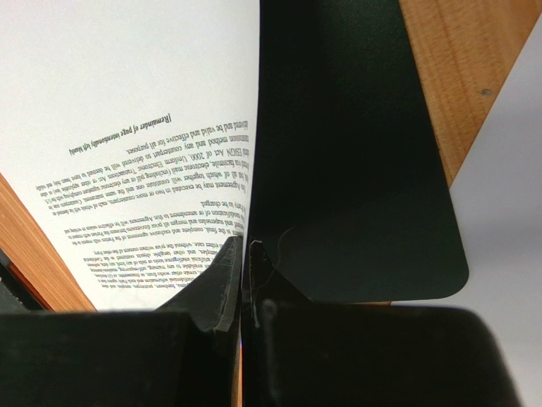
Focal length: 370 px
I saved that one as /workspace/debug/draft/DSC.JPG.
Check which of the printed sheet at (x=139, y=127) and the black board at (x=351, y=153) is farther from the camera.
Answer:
the printed sheet
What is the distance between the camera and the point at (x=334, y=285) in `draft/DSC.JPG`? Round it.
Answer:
0.16 m
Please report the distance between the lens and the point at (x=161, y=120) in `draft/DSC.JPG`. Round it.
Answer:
0.15 m
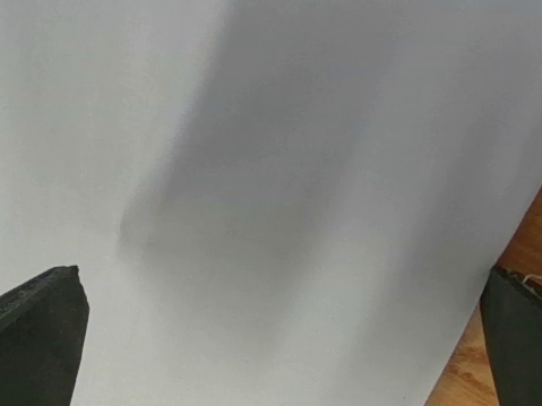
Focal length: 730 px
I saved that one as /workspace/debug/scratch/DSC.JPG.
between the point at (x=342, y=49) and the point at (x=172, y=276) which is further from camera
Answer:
the point at (x=172, y=276)
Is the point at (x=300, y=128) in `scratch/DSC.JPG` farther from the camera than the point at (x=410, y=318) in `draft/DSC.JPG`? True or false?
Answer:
true
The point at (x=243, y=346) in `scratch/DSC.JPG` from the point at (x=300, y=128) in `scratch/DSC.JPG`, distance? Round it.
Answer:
0.06 m
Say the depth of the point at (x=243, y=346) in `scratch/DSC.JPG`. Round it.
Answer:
0.17 m
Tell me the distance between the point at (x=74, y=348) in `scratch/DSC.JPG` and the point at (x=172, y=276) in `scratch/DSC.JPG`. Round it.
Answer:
0.03 m
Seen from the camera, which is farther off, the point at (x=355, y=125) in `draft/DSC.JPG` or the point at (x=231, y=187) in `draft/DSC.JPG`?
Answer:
the point at (x=231, y=187) in `draft/DSC.JPG`
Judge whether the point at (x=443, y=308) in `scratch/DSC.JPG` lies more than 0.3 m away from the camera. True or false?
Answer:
false
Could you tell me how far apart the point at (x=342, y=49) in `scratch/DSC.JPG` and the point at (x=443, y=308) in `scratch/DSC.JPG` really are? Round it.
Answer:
0.06 m
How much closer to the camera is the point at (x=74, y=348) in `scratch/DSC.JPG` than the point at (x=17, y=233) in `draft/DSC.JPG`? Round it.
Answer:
0.09 m
